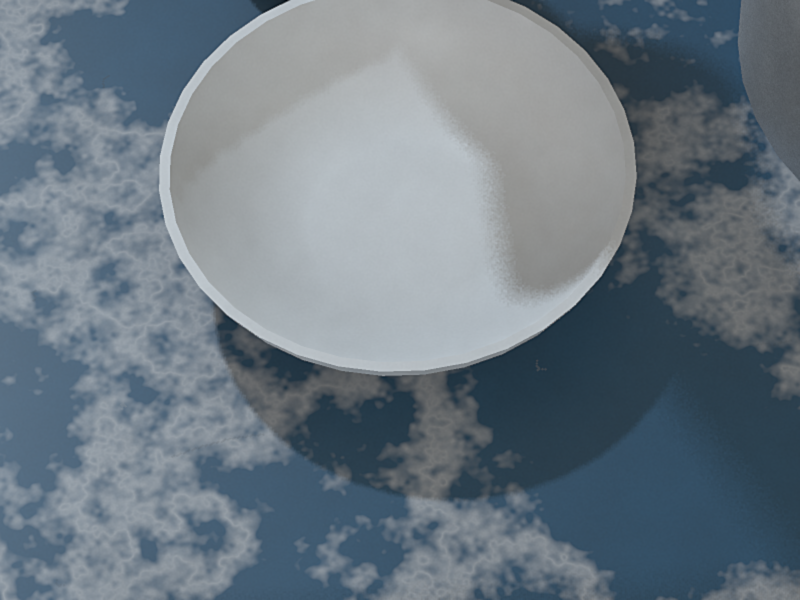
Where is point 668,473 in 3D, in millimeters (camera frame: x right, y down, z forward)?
(74, 48, 828)

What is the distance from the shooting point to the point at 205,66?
0.865m

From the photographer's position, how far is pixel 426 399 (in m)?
0.842

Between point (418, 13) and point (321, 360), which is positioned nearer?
point (321, 360)

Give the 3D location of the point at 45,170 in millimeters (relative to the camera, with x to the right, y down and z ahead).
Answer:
(-105, -38, 886)

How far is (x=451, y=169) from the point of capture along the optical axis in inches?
34.61

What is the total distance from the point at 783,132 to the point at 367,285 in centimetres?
13.0

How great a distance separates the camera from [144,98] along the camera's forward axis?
2.952 ft

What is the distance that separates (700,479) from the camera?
82.7cm

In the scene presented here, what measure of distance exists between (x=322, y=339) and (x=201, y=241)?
4.5 centimetres

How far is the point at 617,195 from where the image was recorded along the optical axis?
33.21 inches

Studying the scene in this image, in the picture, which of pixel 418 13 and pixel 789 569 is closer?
pixel 789 569

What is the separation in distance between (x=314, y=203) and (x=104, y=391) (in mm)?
85

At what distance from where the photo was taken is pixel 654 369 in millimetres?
846

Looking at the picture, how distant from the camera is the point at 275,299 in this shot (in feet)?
2.789

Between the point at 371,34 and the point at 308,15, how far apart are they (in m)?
0.021

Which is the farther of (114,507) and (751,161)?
(751,161)

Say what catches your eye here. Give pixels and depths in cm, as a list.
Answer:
- bowl (397, 180): 87.7 cm
